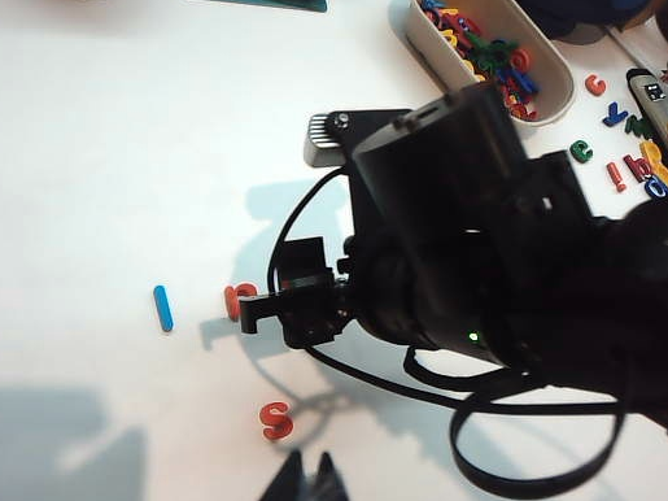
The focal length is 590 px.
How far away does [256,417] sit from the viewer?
40.1cm

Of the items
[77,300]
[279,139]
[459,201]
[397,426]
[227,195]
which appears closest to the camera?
[459,201]

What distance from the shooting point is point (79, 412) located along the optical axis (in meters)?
0.372

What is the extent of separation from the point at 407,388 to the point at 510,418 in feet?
0.322

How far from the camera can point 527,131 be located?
0.574 m

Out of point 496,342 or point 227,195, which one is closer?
point 496,342

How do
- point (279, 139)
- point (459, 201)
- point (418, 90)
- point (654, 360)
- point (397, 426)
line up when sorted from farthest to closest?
point (418, 90) > point (279, 139) > point (397, 426) > point (459, 201) > point (654, 360)

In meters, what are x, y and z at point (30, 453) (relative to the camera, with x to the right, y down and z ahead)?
(-0.176, 0.118, 0.356)

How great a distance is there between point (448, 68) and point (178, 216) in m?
0.284

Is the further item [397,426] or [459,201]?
[397,426]

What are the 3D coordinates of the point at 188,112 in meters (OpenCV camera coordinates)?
(-0.114, -0.109, 0.471)

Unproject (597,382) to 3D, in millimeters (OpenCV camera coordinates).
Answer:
(82, 41, 181)

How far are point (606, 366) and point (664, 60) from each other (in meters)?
0.669

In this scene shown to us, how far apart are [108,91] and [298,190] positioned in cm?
16.1

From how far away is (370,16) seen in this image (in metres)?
0.571

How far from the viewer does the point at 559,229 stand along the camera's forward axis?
0.204 m

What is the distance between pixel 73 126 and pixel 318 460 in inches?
11.58

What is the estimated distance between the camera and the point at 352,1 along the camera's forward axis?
57.1cm

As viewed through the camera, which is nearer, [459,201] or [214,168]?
[459,201]

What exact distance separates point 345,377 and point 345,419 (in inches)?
1.17

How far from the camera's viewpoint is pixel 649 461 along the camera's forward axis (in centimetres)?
48.1

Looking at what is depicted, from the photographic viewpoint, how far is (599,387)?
0.592 feet

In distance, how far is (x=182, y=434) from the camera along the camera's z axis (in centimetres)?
38.4
